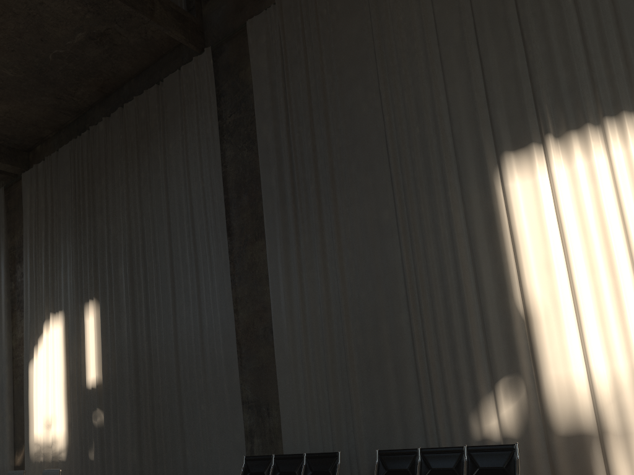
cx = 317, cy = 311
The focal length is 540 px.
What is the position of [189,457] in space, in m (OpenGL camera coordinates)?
(-2.42, -2.78, -10.29)

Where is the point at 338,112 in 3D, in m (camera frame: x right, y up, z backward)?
(0.35, 3.22, -8.80)

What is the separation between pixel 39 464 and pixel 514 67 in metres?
13.4

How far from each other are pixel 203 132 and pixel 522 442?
8.10m

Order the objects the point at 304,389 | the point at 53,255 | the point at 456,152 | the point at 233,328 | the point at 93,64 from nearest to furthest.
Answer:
the point at 456,152 < the point at 304,389 < the point at 233,328 < the point at 93,64 < the point at 53,255

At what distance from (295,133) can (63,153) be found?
25.3 feet

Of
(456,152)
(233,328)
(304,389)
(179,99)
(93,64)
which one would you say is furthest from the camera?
(93,64)

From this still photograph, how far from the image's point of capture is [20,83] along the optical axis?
12368 millimetres

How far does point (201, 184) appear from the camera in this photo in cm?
1059

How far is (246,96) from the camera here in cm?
1031

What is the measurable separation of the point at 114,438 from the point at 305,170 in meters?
7.01

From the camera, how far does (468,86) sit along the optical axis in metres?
7.48

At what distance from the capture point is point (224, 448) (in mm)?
9737

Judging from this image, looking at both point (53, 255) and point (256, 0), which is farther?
point (53, 255)

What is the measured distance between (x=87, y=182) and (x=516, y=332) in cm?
1071

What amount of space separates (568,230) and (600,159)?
35.4 inches

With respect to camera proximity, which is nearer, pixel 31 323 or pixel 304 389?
pixel 304 389

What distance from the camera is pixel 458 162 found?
7452 mm

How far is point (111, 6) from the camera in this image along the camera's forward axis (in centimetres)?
1038

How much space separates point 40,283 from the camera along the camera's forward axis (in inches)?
555

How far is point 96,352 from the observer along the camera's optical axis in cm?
1226

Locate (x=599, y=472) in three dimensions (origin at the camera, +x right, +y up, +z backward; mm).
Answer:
(3209, -1836, -6191)

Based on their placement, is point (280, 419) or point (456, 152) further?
point (280, 419)
